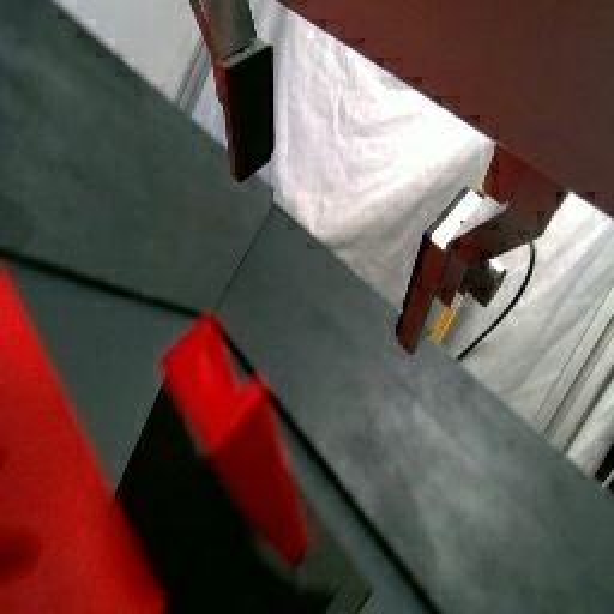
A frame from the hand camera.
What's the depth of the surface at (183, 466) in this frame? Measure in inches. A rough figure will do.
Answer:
7 in, roughly.
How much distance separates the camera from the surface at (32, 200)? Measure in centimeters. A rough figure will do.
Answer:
It's 33 cm away.
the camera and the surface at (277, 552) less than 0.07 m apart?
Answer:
no
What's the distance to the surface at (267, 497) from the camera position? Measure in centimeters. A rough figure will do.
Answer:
It's 15 cm away.
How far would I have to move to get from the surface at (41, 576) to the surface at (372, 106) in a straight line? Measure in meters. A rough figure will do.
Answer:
I'd say 0.71 m.
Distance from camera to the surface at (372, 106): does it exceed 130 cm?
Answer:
no
